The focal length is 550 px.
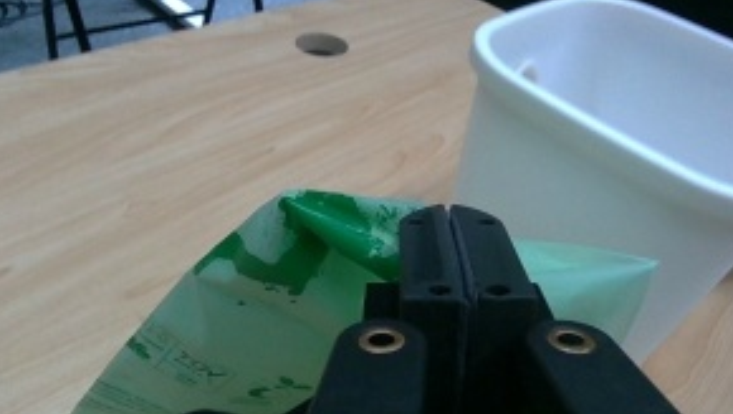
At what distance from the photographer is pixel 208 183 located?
357 millimetres

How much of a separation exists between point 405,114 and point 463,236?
360 millimetres

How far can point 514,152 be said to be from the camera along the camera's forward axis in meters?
0.192

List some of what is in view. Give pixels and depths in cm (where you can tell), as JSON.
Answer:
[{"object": "green bag", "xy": [276, 299]}, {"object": "white bin", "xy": [640, 160], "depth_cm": 15.3}]

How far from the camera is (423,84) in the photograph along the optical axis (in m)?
0.492

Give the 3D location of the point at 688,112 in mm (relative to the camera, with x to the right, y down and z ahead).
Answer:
(149, -44, 248)

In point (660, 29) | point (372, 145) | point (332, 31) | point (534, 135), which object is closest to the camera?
point (534, 135)

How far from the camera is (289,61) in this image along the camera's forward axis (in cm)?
49.0

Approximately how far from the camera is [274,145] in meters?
0.397

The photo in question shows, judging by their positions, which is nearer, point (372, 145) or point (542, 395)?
point (542, 395)

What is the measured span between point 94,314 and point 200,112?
0.619 ft

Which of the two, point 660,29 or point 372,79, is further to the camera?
point 372,79

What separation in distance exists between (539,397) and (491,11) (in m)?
0.641

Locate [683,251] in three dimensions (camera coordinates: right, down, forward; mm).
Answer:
(99, 14, 165)

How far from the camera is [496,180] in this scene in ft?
0.675

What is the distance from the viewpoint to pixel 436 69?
1.695 ft

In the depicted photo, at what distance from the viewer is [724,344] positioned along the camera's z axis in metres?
0.306

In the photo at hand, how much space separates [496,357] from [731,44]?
22.4 cm
